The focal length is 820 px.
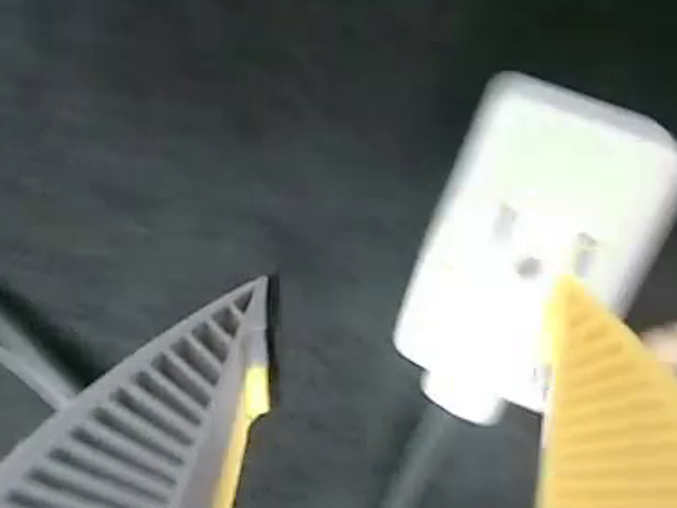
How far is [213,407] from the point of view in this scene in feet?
0.335

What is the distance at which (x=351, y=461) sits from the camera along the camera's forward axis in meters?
0.174

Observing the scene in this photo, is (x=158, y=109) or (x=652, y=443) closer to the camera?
(x=652, y=443)

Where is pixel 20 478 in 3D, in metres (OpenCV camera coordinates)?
(-0.033, 0.023, 0.088)

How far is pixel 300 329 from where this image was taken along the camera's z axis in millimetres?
162

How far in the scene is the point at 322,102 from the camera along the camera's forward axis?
143mm

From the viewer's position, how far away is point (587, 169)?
127 mm

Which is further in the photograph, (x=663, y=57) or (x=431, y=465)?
(x=431, y=465)

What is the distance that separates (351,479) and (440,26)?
95mm

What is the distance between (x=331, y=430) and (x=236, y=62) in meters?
0.077

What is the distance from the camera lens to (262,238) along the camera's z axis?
0.509 ft

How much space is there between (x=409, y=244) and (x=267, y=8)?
0.049 metres

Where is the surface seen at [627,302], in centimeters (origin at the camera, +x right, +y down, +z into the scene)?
(5.1, 0.8, 15.0)

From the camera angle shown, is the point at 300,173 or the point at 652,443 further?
the point at 300,173

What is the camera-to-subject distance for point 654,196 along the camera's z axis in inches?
4.99

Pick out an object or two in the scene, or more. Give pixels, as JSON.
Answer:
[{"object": "white outlet socket", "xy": [547, 231]}]

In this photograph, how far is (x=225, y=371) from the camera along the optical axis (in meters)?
0.108

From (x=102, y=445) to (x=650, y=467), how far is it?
0.059 meters
